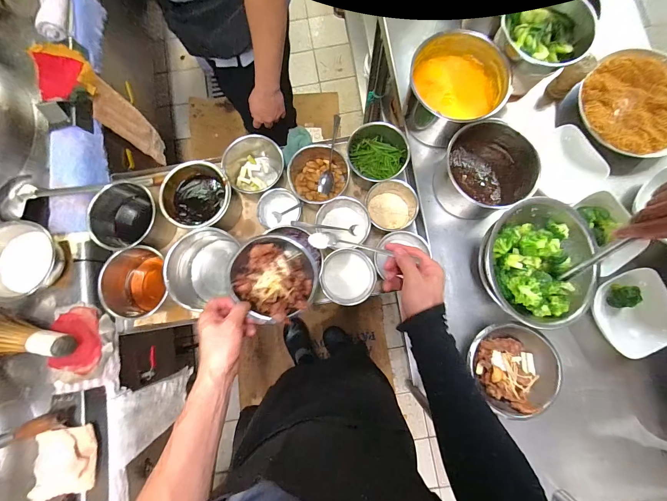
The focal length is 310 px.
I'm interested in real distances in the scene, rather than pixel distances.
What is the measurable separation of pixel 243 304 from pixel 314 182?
14.31 inches

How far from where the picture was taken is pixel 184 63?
1.615 m

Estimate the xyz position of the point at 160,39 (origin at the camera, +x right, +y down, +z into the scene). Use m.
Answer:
(-0.865, -1.051, 1.534)

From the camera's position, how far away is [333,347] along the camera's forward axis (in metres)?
1.438

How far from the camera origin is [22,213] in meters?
0.737

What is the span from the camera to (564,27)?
604 millimetres

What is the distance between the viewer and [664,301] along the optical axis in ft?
1.935

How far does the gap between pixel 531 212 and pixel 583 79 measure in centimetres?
33.2

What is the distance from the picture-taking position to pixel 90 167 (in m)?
0.789

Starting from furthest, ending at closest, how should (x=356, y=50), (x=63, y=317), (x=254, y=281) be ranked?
(x=356, y=50) > (x=63, y=317) > (x=254, y=281)

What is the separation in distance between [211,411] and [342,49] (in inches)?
69.49

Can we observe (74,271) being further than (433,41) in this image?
Yes

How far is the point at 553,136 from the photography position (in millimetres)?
689

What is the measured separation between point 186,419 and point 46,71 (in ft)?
3.058

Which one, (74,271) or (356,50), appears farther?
(356,50)

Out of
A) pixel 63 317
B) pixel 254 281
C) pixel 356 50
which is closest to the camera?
pixel 254 281

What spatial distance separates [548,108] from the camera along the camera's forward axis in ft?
2.331

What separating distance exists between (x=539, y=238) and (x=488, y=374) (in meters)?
0.273

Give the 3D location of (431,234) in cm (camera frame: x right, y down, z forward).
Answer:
(21.4, -3.4, 67.1)

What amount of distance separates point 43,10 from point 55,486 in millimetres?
1097

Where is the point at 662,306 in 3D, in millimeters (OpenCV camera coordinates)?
(631, 107, 590)

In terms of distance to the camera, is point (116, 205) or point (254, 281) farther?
point (116, 205)

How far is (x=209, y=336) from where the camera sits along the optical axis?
18.55 inches
